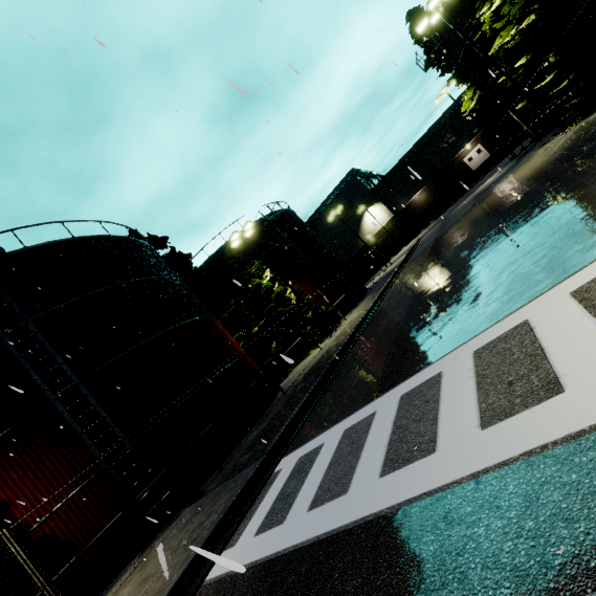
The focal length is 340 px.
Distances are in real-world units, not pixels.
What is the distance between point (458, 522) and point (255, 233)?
1185 inches

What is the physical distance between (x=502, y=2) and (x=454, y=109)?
120 ft

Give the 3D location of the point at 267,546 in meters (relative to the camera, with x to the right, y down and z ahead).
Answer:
(-0.44, 3.59, 4.85)

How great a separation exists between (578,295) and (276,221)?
97.5 ft

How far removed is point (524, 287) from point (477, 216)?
14.6 meters

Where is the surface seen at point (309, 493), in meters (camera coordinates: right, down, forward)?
(0.18, 3.06, 5.24)

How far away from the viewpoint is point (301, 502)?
522 cm

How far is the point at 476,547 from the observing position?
241cm

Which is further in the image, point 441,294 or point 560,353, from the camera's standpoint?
point 441,294

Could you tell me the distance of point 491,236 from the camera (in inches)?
432

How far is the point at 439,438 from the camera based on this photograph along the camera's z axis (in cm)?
386

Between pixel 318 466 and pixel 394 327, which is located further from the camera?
pixel 394 327

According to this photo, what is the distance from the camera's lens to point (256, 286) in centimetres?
2639

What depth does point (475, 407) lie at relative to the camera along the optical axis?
151 inches

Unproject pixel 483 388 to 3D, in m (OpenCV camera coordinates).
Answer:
(2.21, 1.07, 4.03)

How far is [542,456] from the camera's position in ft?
8.64

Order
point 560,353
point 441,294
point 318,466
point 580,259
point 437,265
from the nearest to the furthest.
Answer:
point 560,353
point 580,259
point 318,466
point 441,294
point 437,265

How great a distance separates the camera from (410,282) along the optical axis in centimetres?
1675

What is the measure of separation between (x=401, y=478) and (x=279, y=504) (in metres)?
2.98

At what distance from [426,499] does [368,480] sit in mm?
1196

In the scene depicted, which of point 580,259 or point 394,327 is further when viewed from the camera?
point 394,327

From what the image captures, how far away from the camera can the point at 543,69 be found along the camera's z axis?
1902 centimetres

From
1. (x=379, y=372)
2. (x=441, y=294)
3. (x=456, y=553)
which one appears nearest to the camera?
(x=456, y=553)
